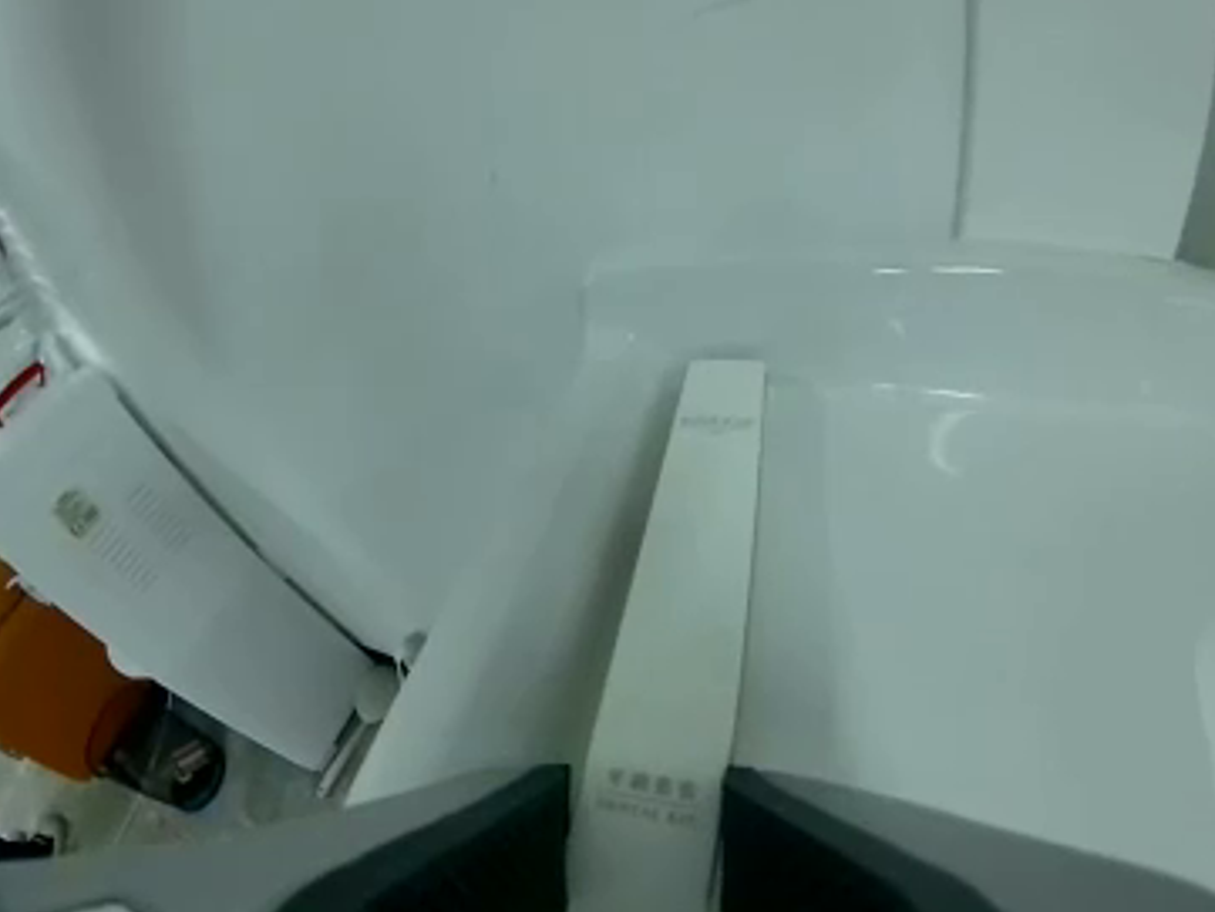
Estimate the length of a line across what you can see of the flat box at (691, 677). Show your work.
Real span: about 3.2 cm
Endpoints: (610, 664), (740, 686)
Apparent span = sqrt((740 - 610)^2 + (686 - 664)^2) = 132 px
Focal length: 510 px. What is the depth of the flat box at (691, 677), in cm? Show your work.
Depth = focal length * real span / apparent span = 510 * 3.2 / 132 = 12.4 cm
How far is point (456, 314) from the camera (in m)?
0.26
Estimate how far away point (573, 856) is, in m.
0.10
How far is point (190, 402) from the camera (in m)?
0.47
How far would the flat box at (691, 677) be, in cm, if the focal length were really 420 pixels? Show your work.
Depth = focal length * real span / apparent span = 420 * 3.2 / 132 = 10.2 cm
